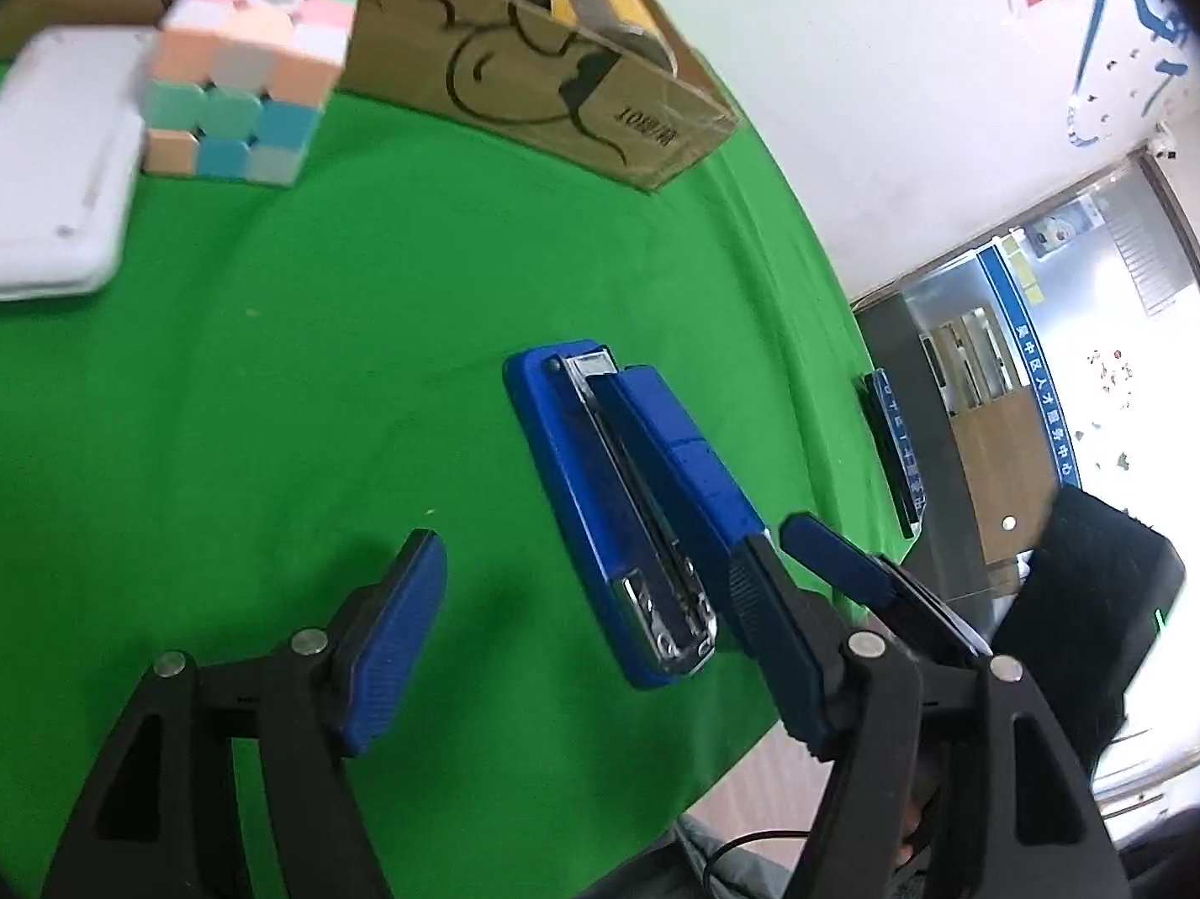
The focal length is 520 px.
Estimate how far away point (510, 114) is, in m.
0.21
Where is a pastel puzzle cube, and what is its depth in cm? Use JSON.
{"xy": [246, 71], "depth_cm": 9.4}
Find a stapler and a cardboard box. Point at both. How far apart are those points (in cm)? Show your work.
Stapler: pixel (624, 499), depth ≈ 16.9 cm
Cardboard box: pixel (531, 71), depth ≈ 18.7 cm
Offset across the image ≈ 17.4 cm
Depth offset = 18.7 - 16.9 = 1.8 cm
Distance = √(offset across the image² + depth offset²) = √(17.4² + 1.8²) = 17.5 cm
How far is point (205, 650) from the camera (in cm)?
8.7
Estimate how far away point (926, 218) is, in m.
1.39
